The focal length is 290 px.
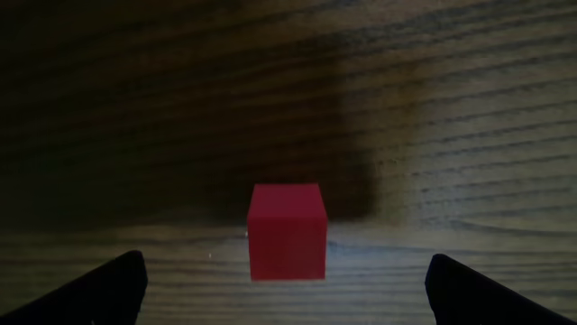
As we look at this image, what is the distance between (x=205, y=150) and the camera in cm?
11.6

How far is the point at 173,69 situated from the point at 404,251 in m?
0.122

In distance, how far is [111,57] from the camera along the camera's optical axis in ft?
0.347

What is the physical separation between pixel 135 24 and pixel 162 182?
0.060 m

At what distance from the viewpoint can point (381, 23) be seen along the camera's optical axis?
4.10 inches

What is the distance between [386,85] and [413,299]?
9.9cm

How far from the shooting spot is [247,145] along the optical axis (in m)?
0.115

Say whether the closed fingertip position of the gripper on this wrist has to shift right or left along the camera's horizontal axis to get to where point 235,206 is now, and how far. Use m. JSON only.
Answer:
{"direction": "left", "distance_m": 0.020}

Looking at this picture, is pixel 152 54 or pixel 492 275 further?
pixel 492 275

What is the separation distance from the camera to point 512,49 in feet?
0.352

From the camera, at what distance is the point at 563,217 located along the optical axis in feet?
0.417

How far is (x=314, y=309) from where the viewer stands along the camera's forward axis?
0.137 metres

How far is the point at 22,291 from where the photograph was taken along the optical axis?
137 millimetres

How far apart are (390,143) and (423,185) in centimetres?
2.4

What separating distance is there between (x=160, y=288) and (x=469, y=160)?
0.149 m

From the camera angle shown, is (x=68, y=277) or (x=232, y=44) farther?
(x=68, y=277)

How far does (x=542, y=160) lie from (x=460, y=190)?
35 mm

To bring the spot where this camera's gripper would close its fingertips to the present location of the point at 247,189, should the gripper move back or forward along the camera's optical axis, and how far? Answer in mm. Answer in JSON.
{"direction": "forward", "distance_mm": 24}

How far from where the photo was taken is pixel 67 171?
0.119m

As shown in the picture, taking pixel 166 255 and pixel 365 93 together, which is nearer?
pixel 365 93

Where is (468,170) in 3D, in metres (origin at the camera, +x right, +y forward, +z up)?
(0.078, 0.121, -0.003)

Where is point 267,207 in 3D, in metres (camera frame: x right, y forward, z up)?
(-0.005, 0.101, -0.015)

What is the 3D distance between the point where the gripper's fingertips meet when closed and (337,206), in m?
0.039

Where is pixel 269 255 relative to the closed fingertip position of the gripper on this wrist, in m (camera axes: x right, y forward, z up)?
(-0.005, 0.000, 0.005)

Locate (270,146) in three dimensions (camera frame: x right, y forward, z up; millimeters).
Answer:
(-5, 115, 6)
